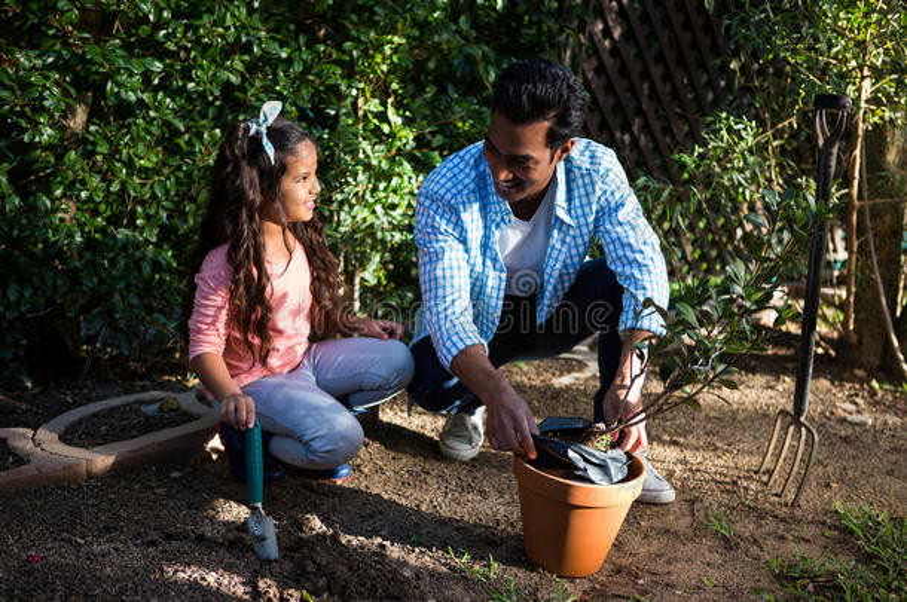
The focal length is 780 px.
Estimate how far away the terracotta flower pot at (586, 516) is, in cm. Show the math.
Opposite edges: (512, 473), (645, 473)
Actual span ≈ 32.0 cm
Span in pixels = 645 − 512 = 133 px
Depth = focal length × actual span ÷ span in pixels = 780 × 32.0 ÷ 133 = 187.7 cm
